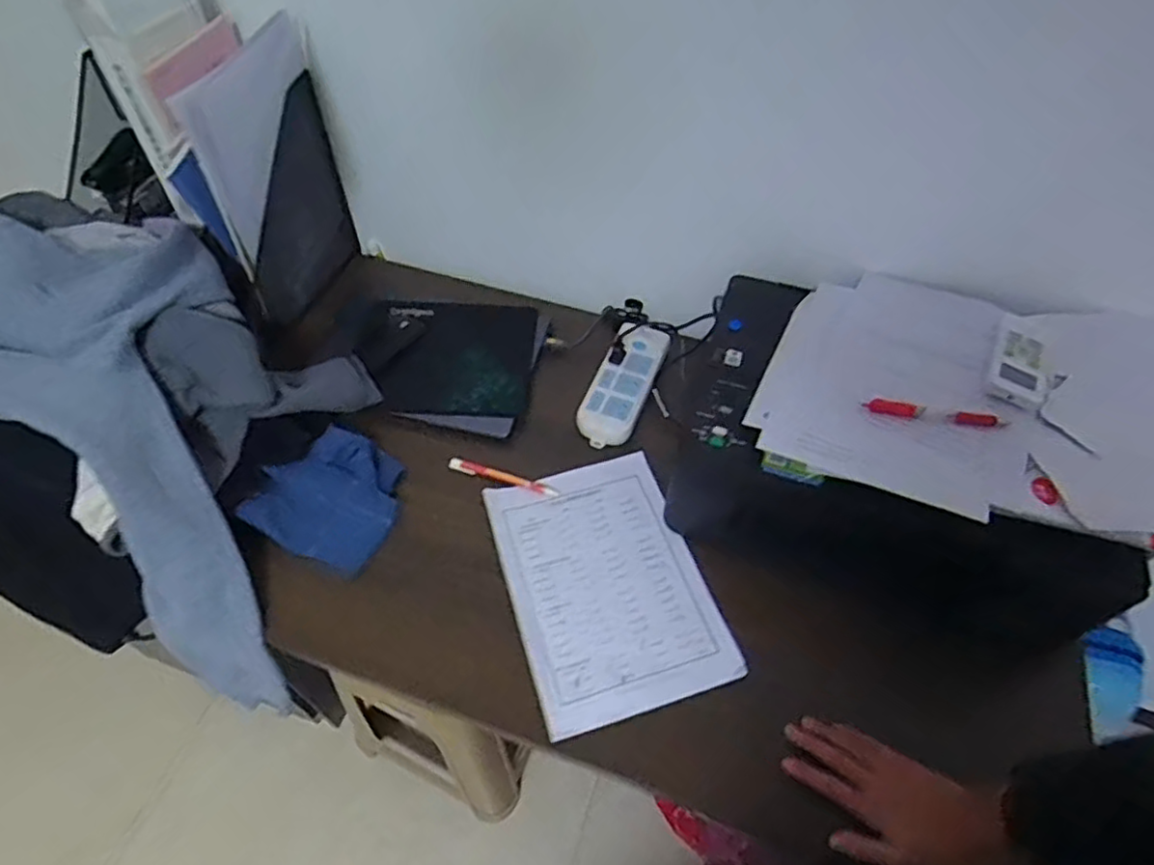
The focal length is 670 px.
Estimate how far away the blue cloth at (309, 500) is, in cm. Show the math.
Endpoints: (265, 469), (380, 546)
True size ≈ 16.5 cm
Size in the image = √((380 − 265)² + (546 − 469)²) = 138 px
Depth = focal length × true size / size in the image = 670 × 16.5 / 138 = 80.1 cm
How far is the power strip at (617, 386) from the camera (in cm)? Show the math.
Endpoints: (652, 327), (592, 447)
True size ≈ 18.4 cm
Size in the image = √((652 − 592)² + (447 − 327)²) = 134 px
Depth = focal length × true size / size in the image = 670 × 18.4 / 134 = 92.0 cm
